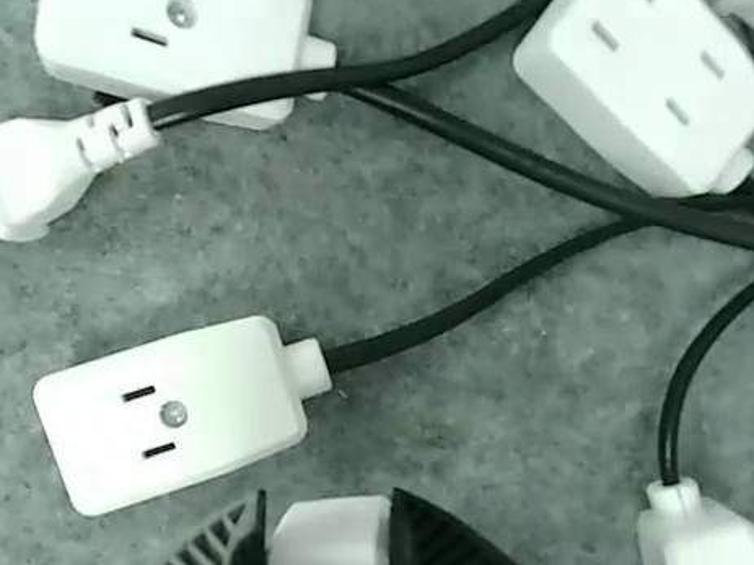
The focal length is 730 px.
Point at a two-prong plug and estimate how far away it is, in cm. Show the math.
Position in the image: (30, 166)
Opposite edges: (37, 119), (51, 219)
Apparent size = √((51 − 37)² + (219 − 119)²) = 101 px
Real size ≈ 1.9 cm
Depth = focal length × real size / apparent size = 730 × 1.9 / 101 = 13.7 cm
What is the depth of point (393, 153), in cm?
16.7
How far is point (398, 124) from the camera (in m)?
0.167
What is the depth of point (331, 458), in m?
0.169
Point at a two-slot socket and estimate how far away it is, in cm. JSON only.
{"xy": [601, 31], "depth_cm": 14.5}
